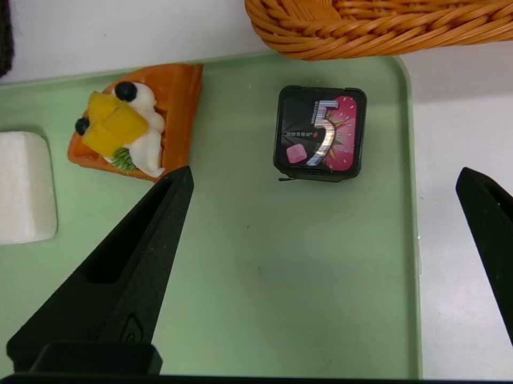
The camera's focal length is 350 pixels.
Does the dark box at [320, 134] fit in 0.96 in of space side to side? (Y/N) N
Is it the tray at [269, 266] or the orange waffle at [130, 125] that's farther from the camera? tray
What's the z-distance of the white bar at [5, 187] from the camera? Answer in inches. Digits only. 10.4
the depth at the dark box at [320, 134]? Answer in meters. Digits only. 0.163
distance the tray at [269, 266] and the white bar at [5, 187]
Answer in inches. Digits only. 8.3
